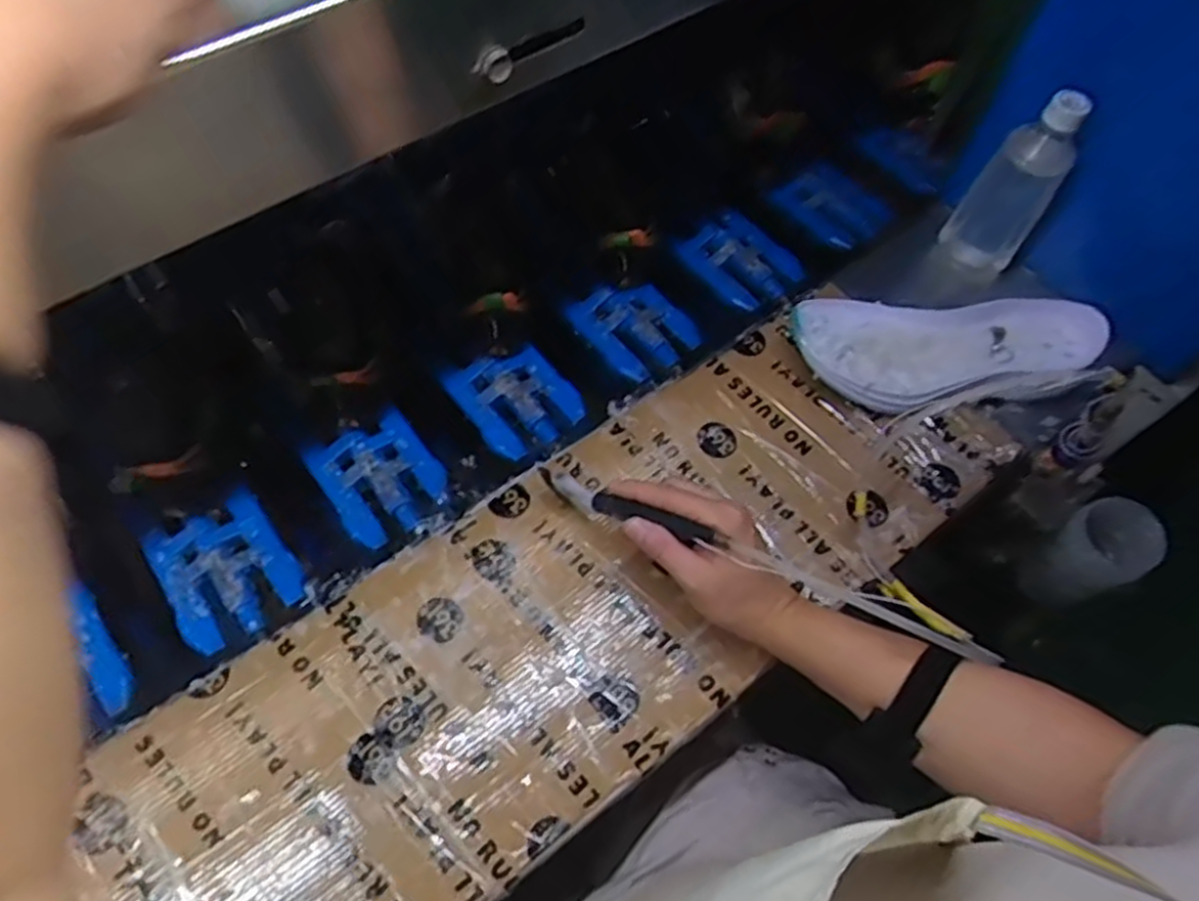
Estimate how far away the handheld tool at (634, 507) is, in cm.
57.9
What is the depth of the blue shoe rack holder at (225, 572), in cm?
62.8
